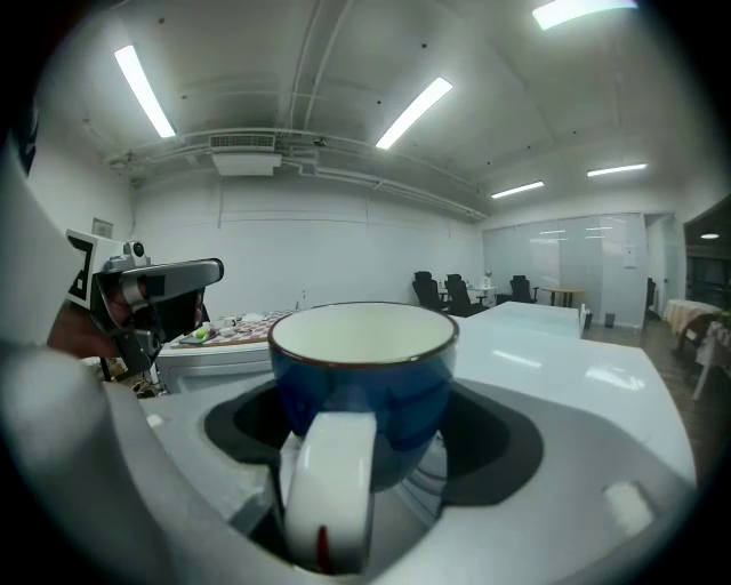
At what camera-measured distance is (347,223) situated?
10.268ft

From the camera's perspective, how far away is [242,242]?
94.77 inches

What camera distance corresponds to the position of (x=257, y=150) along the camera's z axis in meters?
1.758

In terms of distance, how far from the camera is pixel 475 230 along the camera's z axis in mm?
4836

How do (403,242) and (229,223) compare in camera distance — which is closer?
(229,223)

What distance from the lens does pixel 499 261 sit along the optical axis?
4.330 meters

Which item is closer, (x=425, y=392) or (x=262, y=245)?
(x=425, y=392)

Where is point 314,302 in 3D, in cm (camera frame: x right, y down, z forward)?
(-91.4, 19.8, 298.7)

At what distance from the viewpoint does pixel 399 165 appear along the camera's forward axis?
133.41 inches

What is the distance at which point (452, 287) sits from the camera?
3.240 m

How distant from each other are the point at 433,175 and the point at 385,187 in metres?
1.908

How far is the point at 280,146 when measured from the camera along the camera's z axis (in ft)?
6.594

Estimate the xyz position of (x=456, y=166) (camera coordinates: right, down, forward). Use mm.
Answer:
(2256, -3128, 3470)

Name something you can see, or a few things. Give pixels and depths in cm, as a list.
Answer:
- cup (367, 367): 6.8 cm

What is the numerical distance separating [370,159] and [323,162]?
3.075ft

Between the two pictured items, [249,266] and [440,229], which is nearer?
[249,266]

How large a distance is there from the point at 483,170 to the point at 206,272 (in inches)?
218.06

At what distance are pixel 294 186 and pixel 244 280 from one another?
1831 mm
